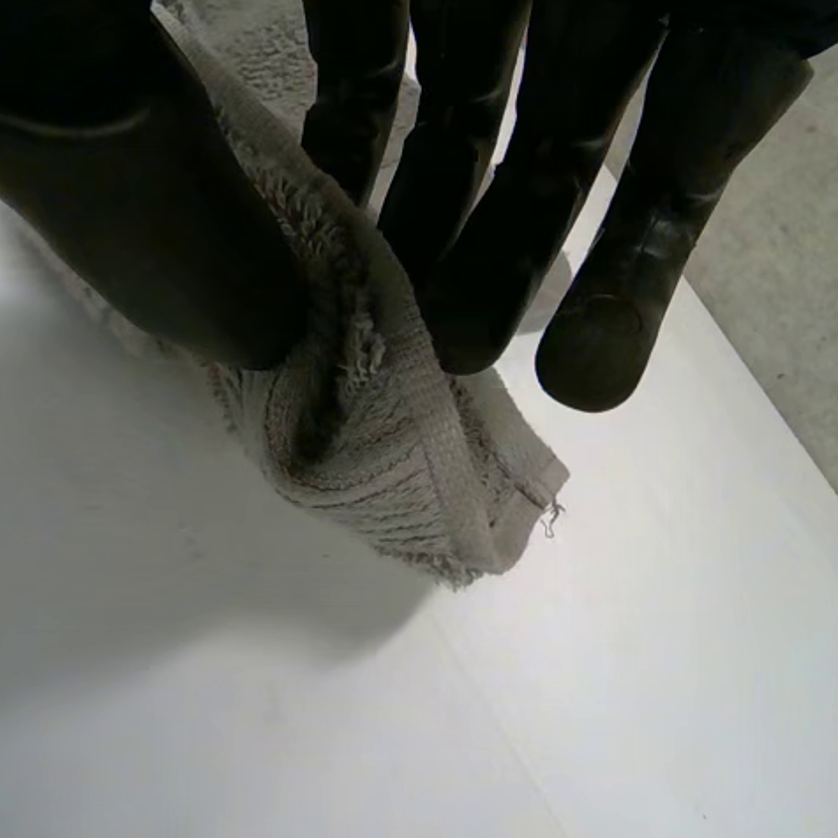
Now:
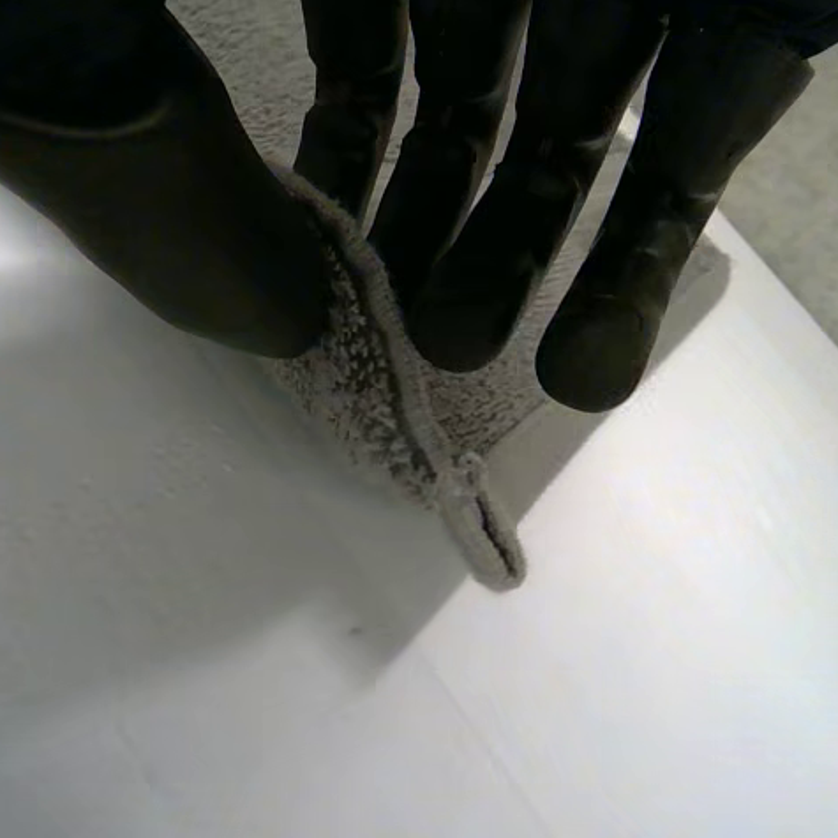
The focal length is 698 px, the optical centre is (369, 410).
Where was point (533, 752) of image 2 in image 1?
[456, 616]
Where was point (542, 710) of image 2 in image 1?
[466, 591]
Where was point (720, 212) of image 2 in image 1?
hidden
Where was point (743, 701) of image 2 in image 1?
[624, 621]
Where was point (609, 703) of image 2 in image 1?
[517, 598]
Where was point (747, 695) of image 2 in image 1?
[627, 618]
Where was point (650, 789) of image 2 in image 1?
[541, 661]
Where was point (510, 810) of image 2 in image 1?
[436, 648]
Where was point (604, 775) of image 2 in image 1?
[507, 643]
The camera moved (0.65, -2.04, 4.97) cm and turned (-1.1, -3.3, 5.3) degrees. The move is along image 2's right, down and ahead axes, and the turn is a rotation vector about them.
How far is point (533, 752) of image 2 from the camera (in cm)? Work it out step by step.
In image 1: (456, 616)
Lens distortion: small
Corrected for the turn = (456, 616) rotated by (1.1, 3.3, -5.3) degrees = (515, 593)
Parallax in y = 593 - 752 = -159 px
Pixels from centre = 593 - 410 = 183 px
Depth = (focal length · move down - pixels from centre · move ahead) / parallax = (698 · (-2.04) - 183 · 4.97) / (-159) = (-1423.92 - 909.51) / (-159) = -2333.43 / (-159) = 14.7 cm
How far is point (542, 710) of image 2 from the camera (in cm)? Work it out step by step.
In image 1: (466, 591)
Lens distortion: small
Corrected for the turn = (466, 591) rotated by (1.1, 3.3, -5.3) degrees = (523, 567)
Parallax in y = 567 - 710 = -143 px
Pixels from centre = 567 - 410 = 157 px
Depth = (focal length · move down - pixels from centre · move ahead) / parallax = (698 · (-2.04) - 157 · 4.97) / (-143) = (-1423.92 - 780.29) / (-143) = -2204.21 / (-143) = 15.4 cm
